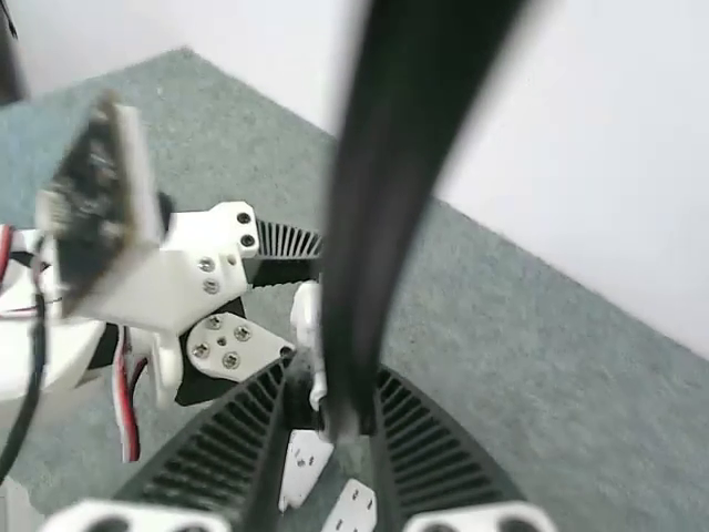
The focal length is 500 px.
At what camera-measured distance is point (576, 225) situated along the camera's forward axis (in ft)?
1.75

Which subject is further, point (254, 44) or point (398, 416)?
point (254, 44)

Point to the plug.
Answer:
[307,326]

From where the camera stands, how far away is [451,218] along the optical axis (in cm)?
55.5

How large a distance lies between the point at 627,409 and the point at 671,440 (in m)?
0.04

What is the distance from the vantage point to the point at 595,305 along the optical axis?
51.1 centimetres

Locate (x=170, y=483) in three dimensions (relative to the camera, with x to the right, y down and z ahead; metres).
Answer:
(-0.032, 0.036, 0.082)

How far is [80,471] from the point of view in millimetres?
352

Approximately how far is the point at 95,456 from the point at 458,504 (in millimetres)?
362

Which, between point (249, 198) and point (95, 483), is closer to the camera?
point (95, 483)

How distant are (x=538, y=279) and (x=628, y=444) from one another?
0.564 ft

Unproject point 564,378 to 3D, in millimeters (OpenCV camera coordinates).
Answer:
(180, 101, 452)

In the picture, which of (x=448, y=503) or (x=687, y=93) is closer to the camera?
(x=448, y=503)

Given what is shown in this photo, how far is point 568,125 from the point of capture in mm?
477

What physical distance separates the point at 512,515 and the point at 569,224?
50.9cm

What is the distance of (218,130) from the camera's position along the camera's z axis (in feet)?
1.96

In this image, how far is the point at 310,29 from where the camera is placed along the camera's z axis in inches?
22.71

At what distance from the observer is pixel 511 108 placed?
499mm
